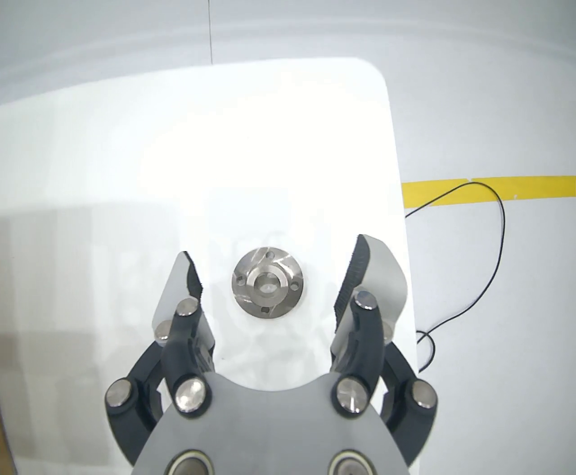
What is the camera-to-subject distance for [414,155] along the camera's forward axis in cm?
79.1

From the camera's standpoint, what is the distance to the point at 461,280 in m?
0.739

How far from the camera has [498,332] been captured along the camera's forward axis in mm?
716

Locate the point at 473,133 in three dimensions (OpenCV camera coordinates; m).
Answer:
(0.777, -0.418, 0.814)

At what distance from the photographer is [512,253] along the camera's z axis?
762mm

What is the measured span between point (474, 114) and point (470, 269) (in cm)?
64.2

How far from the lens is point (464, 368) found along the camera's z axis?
2.261 ft

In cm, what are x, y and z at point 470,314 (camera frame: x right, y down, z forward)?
(65.8, 26.6, 72.0)

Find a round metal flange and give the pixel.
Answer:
(268, 284)

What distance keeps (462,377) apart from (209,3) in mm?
1704

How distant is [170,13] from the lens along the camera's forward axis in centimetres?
82.0

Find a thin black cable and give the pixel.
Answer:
(498,263)

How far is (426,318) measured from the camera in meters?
0.715

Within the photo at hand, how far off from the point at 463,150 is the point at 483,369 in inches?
31.41

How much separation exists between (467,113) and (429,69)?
239mm

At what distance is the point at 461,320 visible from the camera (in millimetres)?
715
